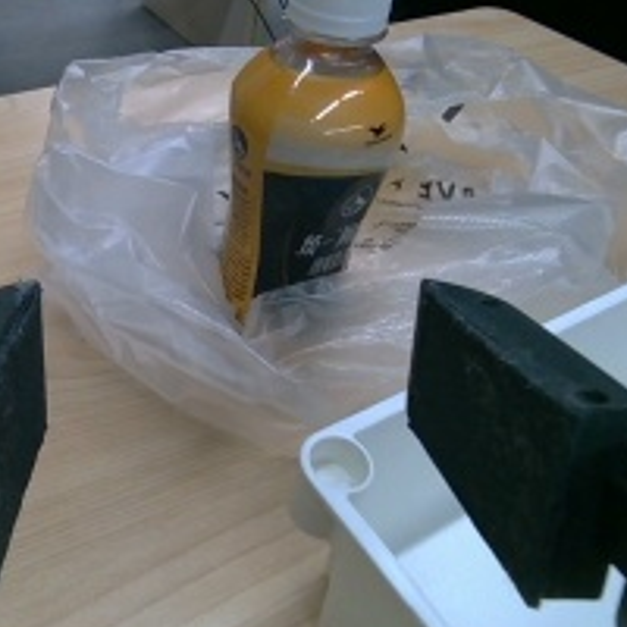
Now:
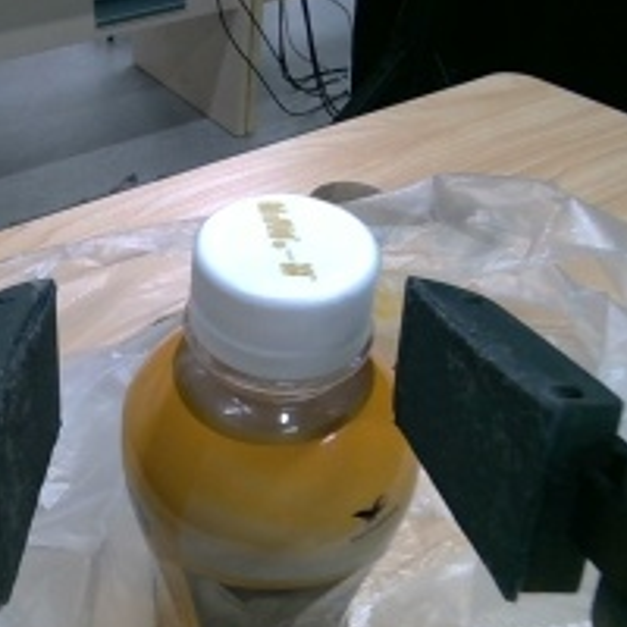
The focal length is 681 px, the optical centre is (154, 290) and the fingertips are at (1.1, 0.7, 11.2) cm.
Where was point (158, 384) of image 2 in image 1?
[258, 66]
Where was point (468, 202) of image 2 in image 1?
[448, 55]
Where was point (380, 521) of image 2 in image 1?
[384, 138]
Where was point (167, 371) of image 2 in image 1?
[265, 56]
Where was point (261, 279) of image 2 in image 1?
out of view
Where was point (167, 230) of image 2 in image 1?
[229, 49]
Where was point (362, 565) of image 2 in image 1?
[374, 172]
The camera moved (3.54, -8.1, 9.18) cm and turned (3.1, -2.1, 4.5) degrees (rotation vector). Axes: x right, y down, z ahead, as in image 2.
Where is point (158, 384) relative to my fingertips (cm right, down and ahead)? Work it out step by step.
In image 1: (258, 66)
Lens distortion: small
With the camera's turn undone = (258, 66) rotated by (-3.1, 2.1, -4.5) degrees = (265, 97)
Parallax in y = 97 - 384 = -287 px
Pixels from centre = 97 - 290 = -193 px
Depth = (focal length * move down - pixels from centre * move ahead) / parallax = (681 * (-8.1) - (-193) * 9.18) / (-287) = (-5516.1 - (-1771.74)) / (-287) = -3744.36 / (-287) = 13.0 cm
Right of the camera = (x - centre x) * depth / focal length = (158 - 154) * 13.0 / 681 = 0.1 cm
Down from the camera = (y - centre y) * depth / focal length = (384 - 290) * 13.0 / 681 = 1.8 cm
Offset = (right, down, depth) - fingertips = (0.1, 1.8, 13.0) - (1.1, 0.7, 11.2) = (-1.0, 1.1, 1.8) cm
Would the fingertips close on that exact spot? maybe
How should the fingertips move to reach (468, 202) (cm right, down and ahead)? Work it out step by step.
In image 1: (448, 55)
Lens distortion: small
With the camera's turn undone = (448, 55) rotated by (-3.1, 2.1, -4.5) degrees = (454, 69)
Parallax in y = 69 - 202 = -133 px
Pixels from centre = 69 - 290 = -221 px
Depth = (focal length * move down - pixels from centre * move ahead) / parallax = (681 * (-8.1) - (-221) * 9.18) / (-133) = (-5516.1 - (-2028.78)) / (-133) = -3487.32 / (-133) = 26.2 cm
Right of the camera = (x - centre x) * depth / focal length = (468 - 154) * 26.2 / 681 = 12.1 cm
Down from the camera = (y - centre y) * depth / focal length = (202 - 290) * 26.2 / 681 = -3.4 cm
Offset = (right, down, depth) - fingertips = (12.1, -3.4, 26.2) - (1.1, 0.7, 11.2) = (11.0, -4.1, 15.0) cm
Would the fingertips close on that exact spot? no
